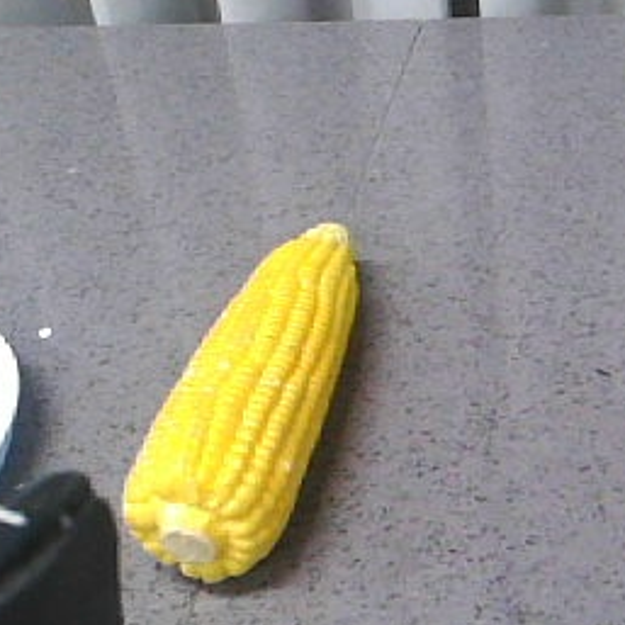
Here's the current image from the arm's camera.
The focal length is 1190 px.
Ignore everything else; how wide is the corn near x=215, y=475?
49 millimetres.

